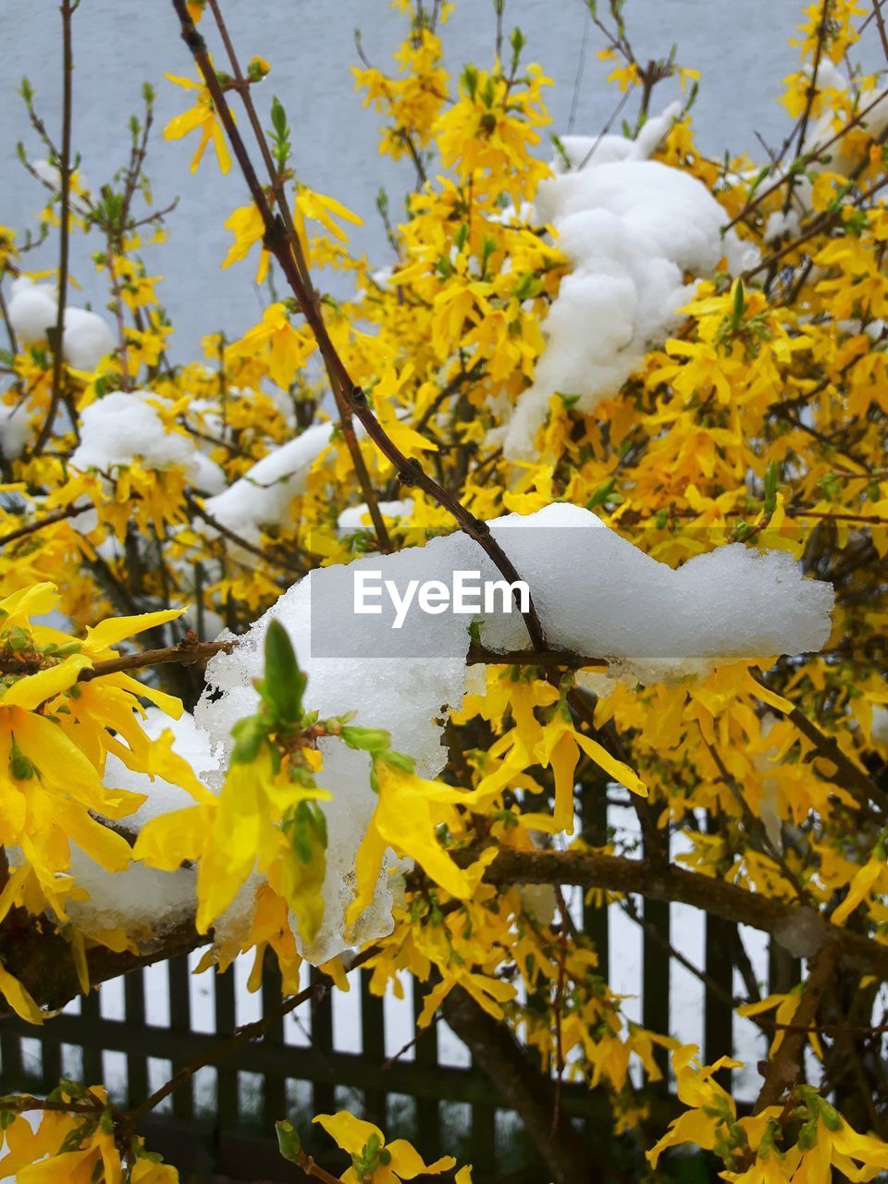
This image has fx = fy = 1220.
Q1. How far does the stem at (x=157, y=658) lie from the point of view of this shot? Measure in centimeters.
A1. 29.9 cm

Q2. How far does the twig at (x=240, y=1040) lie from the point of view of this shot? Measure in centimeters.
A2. 41.5 cm

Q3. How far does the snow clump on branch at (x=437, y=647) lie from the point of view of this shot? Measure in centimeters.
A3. 32.1 cm

